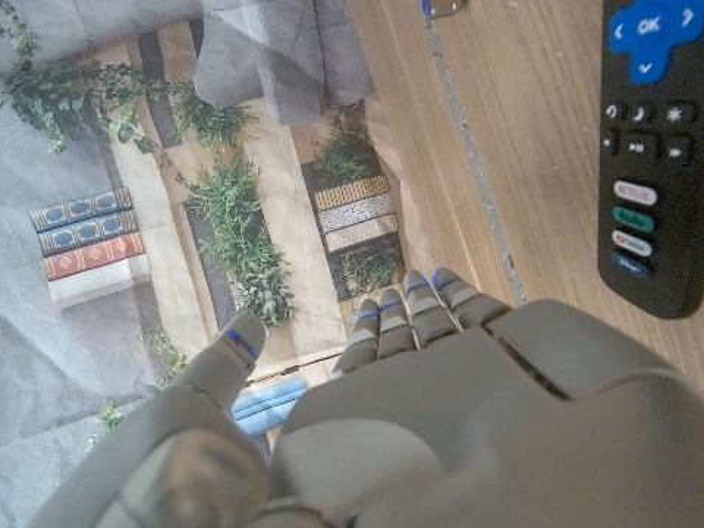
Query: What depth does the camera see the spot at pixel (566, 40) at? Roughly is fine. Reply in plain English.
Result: 6 inches from the camera.
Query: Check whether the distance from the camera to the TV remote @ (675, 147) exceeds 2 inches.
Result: Yep.
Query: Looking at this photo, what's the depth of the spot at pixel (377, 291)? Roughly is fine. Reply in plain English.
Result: The depth is 21 inches.
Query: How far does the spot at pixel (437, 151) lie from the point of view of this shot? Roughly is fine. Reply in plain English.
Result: It's roughly 14 inches from the lens.
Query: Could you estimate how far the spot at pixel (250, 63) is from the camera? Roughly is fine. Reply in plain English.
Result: I'd estimate 21 inches.
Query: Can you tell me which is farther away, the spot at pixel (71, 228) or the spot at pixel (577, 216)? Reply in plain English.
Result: It's the spot at pixel (71, 228).
